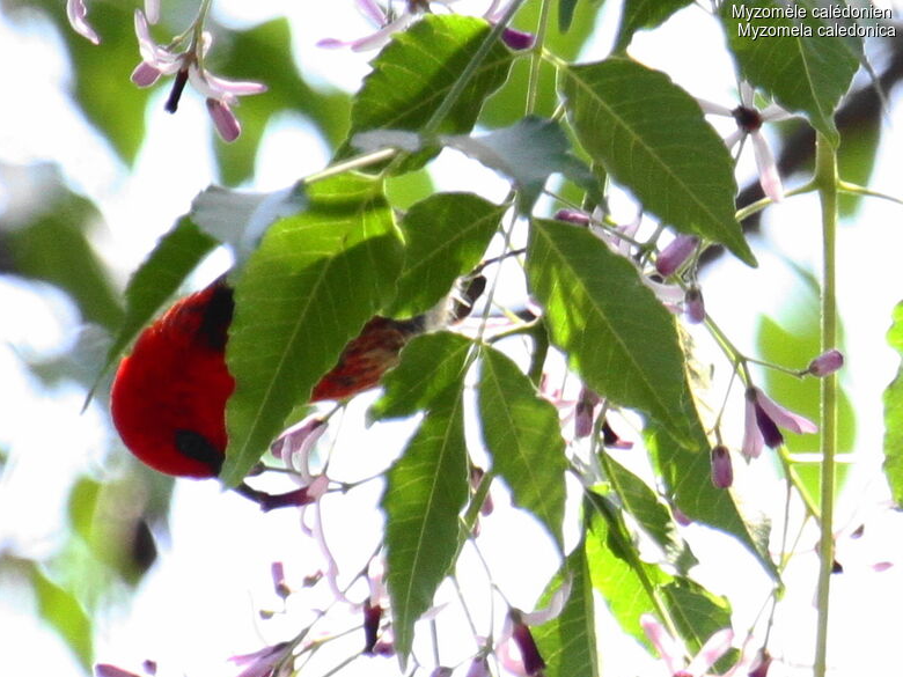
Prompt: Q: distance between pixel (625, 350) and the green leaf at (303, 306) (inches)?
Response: I'd say 2.2 in.

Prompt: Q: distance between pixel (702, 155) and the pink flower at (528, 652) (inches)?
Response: I'd say 4.4 in.

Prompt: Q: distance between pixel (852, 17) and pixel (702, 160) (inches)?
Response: I'd say 1.9 in.

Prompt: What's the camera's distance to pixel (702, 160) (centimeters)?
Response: Close to 34.6 cm.

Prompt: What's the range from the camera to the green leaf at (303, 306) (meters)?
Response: Roughly 0.346 m from the viewpoint.

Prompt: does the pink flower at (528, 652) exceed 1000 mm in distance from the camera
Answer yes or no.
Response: no

